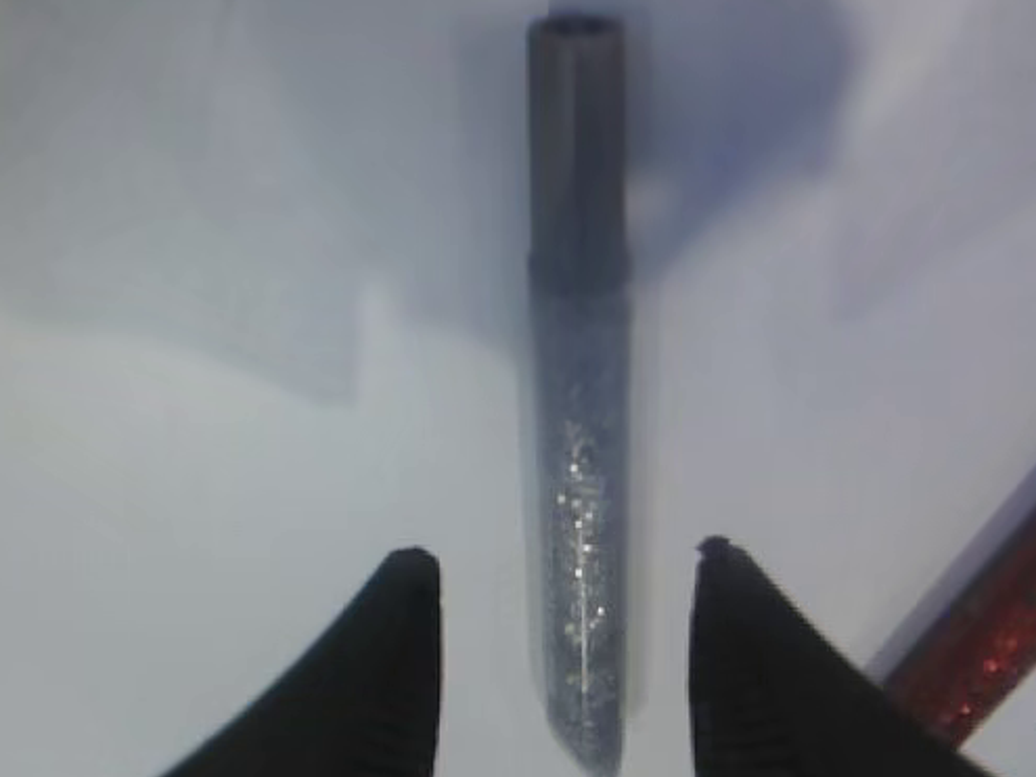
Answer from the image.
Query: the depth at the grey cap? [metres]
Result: 0.131m.
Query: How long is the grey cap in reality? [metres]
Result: 0.035m.
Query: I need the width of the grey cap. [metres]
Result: 0.012m.
